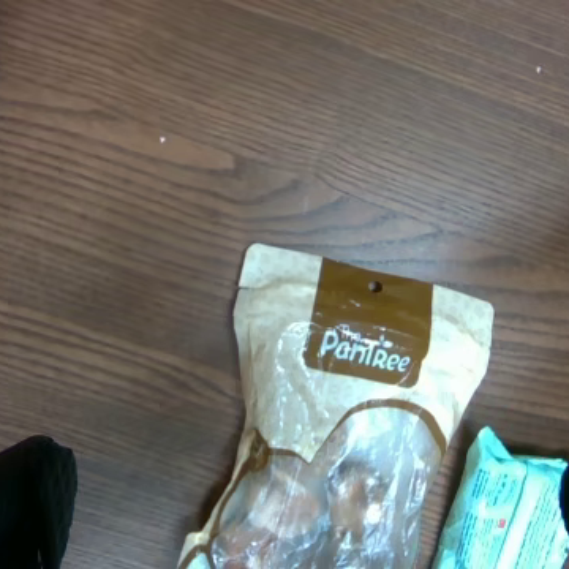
[request] On a mirror-reversed display of this view, which side of the teal packet at (x=506, y=535) would the PanTree snack pouch at (x=365, y=340) show up on, right or left?
[reply] right
[request] If a finger tracing straight across the picture must touch the PanTree snack pouch at (x=365, y=340) before the teal packet at (x=506, y=535), does it start from the right or left?
[reply] left
